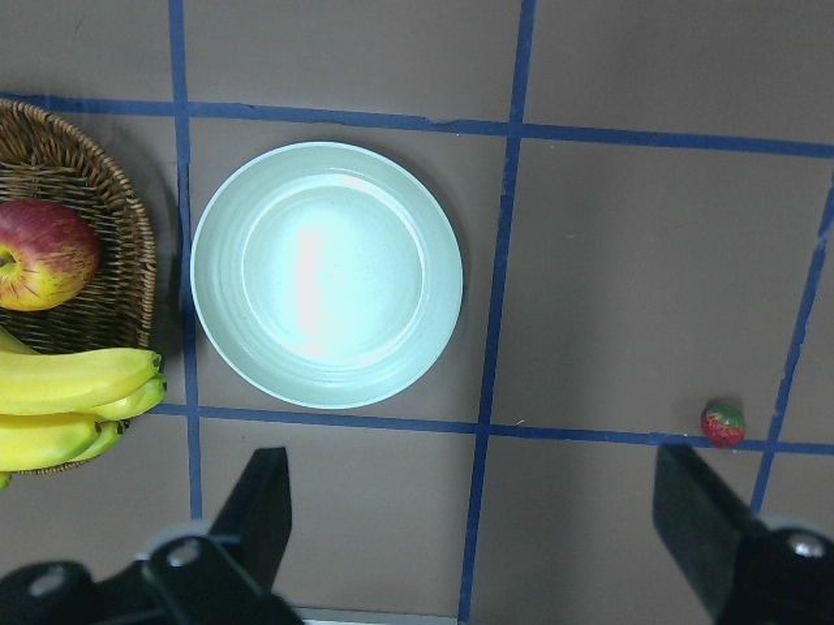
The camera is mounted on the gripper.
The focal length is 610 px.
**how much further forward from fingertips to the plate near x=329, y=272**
304 mm or so.

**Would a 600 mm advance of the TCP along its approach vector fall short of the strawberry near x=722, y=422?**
No.

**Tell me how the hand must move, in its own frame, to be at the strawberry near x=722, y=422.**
Move 210 mm to the right, 111 mm down and 300 mm forward.

